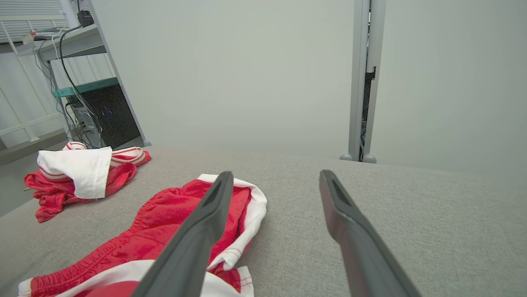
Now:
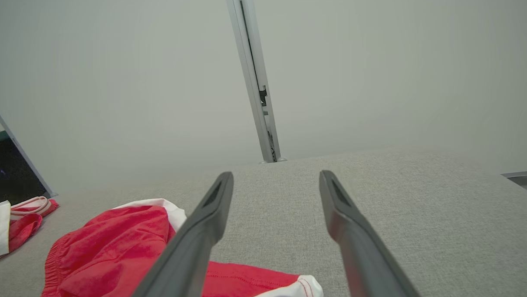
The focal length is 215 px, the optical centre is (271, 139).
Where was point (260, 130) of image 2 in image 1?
[353, 118]
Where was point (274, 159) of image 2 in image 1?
[360, 155]
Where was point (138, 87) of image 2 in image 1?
[233, 52]
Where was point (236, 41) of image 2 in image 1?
[352, 7]
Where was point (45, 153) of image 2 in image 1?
[145, 103]
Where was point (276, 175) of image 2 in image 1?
[389, 188]
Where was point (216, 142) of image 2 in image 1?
[300, 123]
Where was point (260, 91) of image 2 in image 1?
[367, 73]
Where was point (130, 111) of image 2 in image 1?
[222, 76]
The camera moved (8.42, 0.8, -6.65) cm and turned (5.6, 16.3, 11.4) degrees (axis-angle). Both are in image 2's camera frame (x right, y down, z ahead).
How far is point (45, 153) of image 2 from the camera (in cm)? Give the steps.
Match in image 1: (145, 103)
Lens distortion: too large to triangulate
Depth by eye ~ 80.1 cm
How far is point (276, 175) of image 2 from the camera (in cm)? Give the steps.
Match in image 1: (389, 188)
Lens distortion: small
With the camera's turn undone = (389, 188) rotated by (-5.6, -16.3, -11.4) degrees = (329, 187)
Disparity in x = 329 - 276 = 53 px
Pixels from centre = 329 - 271 = 58 px
Depth = (focal length * move right - pixels from centre * move ahead) / disparity = (215 * 8.42 - 58 * (-6.65)) / 53 = (1810.3 - (-385.7)) / 53 = 2196 / 53 = 41.4 cm
